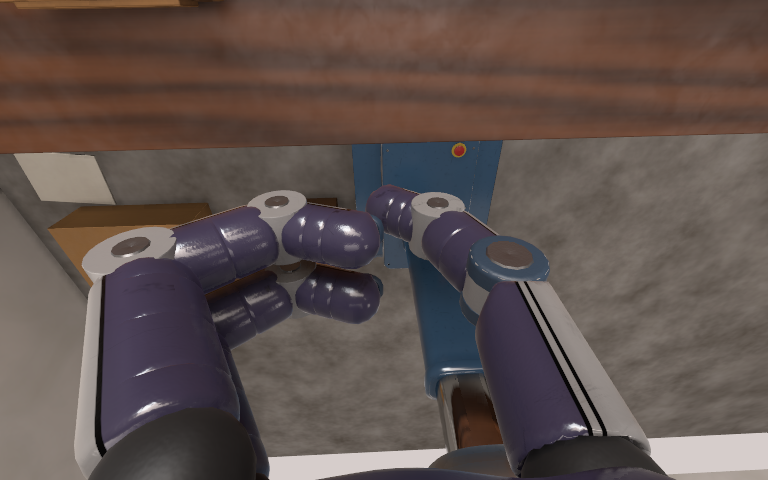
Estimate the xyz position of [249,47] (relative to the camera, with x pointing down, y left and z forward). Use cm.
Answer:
(-25.1, 17.6, 41.3)

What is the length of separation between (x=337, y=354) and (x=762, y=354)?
9.847ft

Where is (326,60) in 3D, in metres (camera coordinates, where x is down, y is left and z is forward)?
(-0.241, 0.077, 0.424)

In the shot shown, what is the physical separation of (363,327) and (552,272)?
1.12 meters

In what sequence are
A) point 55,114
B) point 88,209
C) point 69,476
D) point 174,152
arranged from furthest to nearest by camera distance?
point 69,476
point 88,209
point 174,152
point 55,114

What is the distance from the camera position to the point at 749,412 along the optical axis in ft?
9.04

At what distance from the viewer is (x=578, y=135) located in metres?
0.50

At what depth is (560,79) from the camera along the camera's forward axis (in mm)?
449

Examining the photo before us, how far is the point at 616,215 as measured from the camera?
59.87 inches

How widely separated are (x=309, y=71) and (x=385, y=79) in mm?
104

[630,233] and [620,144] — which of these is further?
[630,233]

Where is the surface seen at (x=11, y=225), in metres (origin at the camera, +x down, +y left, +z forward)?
(-0.062, 1.599, 1.357)

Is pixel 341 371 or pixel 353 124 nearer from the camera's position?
pixel 353 124

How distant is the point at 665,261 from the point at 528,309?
7.258 feet

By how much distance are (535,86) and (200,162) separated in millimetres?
1285

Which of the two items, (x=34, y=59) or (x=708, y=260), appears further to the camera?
(x=708, y=260)

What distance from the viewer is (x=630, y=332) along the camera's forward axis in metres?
2.05

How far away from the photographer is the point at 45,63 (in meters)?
0.41

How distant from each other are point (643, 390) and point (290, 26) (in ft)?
10.88

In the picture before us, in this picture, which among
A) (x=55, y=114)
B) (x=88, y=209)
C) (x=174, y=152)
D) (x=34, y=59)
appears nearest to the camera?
(x=34, y=59)

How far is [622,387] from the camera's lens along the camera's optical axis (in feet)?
7.98

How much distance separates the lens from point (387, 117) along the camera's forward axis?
0.47 metres

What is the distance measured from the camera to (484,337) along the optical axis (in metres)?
0.07
